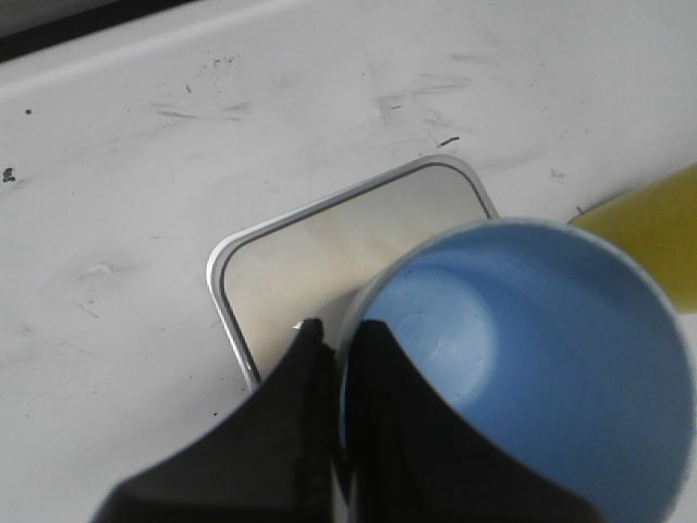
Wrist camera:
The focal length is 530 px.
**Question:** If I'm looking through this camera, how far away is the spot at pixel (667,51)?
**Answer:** 35.4 centimeters.

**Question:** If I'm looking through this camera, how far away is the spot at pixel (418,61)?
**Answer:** 32.5 centimeters.

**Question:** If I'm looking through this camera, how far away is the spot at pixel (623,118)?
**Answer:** 33.7 centimeters.

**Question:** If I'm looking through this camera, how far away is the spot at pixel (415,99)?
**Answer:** 31.9 centimeters.

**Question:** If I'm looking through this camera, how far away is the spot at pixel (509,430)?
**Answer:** 16.8 centimeters.

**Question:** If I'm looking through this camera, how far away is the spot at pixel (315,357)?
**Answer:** 10.4 centimeters.

